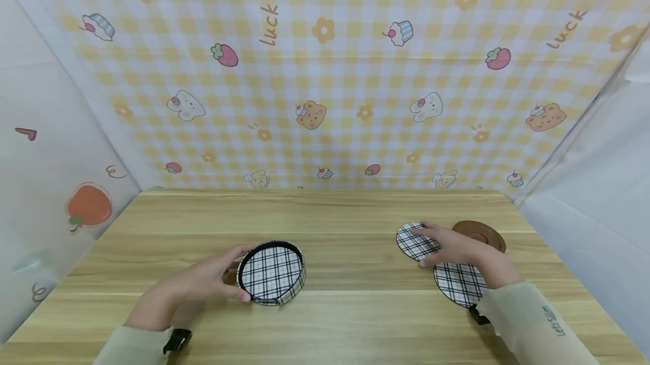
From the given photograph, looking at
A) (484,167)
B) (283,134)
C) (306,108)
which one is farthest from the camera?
(484,167)

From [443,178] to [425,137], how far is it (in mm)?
158

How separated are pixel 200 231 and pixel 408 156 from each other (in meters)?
0.53

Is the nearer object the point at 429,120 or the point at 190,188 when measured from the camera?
the point at 429,120

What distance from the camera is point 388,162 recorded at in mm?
603

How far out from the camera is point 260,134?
54.1 cm

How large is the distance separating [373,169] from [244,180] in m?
0.34

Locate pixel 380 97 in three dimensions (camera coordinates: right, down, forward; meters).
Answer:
(0.109, -0.197, 0.493)

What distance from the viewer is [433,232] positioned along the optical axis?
1.583ft

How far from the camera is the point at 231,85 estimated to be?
46.1 centimetres

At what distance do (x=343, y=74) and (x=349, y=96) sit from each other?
4.7 centimetres

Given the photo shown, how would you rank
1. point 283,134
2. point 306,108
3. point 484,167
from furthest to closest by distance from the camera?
point 484,167, point 283,134, point 306,108

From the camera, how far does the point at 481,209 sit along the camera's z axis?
0.61 m

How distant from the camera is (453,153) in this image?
0.59m

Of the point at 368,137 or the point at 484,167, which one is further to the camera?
the point at 484,167

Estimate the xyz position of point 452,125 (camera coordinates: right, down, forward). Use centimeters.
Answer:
(28.3, -14.4, 54.2)

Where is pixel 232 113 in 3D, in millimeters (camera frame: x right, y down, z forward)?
(-205, -164, 504)

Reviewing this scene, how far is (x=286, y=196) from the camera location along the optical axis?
2.063ft

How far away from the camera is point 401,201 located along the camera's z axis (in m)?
0.62

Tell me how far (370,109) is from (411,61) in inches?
4.78

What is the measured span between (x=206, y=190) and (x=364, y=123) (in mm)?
465

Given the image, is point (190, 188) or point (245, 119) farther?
point (190, 188)

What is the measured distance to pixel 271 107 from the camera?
0.49 meters
